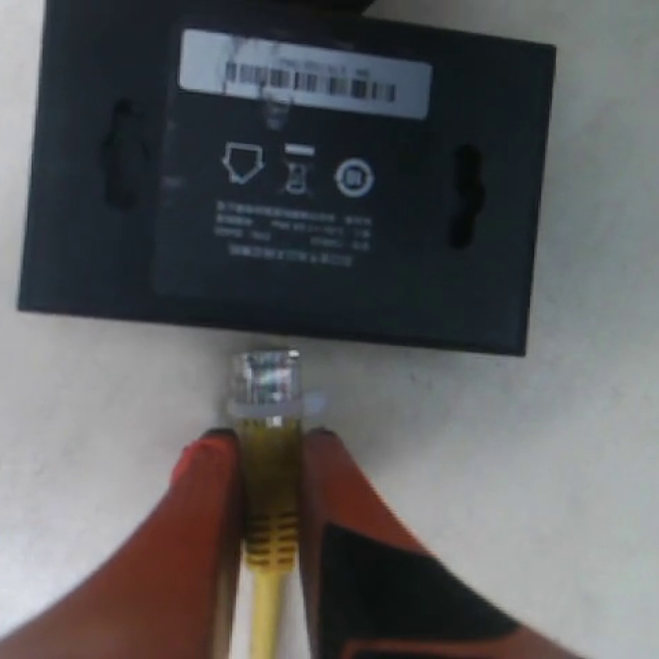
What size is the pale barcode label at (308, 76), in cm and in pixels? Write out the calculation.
Real span ≈ 3.8 cm
Edges: (181, 58), (428, 93)
Span in the image = √((428 - 181)² + (93 - 58)²) = 249 px
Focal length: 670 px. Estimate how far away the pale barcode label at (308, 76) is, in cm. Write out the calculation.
Depth = focal length · real span / span in the image = 670 · 3.8 / 249 = 10.2 cm
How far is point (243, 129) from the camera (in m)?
0.10
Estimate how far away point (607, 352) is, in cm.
13.8
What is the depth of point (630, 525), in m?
0.14
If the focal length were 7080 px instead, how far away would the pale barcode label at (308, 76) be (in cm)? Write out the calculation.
Depth = focal length · real span / span in the image = 7080 · 3.8 / 249 = 108.0 cm
